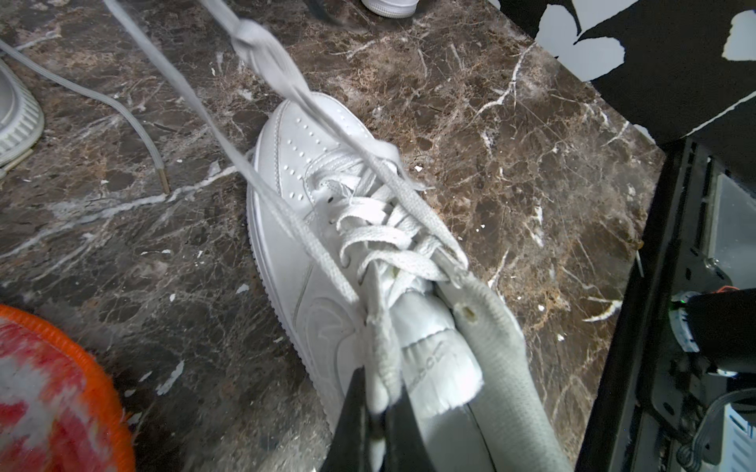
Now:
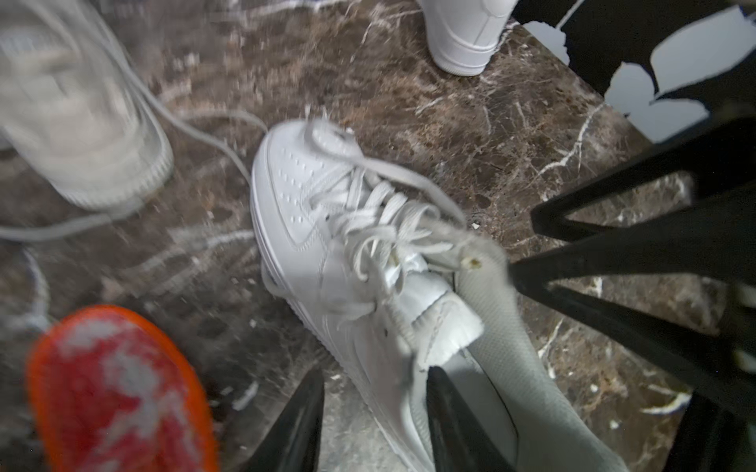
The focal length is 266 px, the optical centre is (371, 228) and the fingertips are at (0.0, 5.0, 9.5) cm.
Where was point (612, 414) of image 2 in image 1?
[558, 329]
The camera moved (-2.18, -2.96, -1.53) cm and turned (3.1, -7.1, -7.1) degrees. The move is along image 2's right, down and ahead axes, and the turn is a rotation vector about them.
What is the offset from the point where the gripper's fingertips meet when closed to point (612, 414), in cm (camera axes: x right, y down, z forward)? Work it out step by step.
Match in image 1: (558, 329)
Lens distortion: small, but non-square pixels can throw off triangulation
Estimated depth ~ 21.9 cm
Right of the camera ~ 19.9 cm
Down from the camera ~ 14.4 cm
Offset = (right, down, depth) - fingertips = (19.9, 14.4, 21.9) - (0.0, 5.0, 9.5) = (19.9, 9.4, 12.4) cm
Between the fingers? no
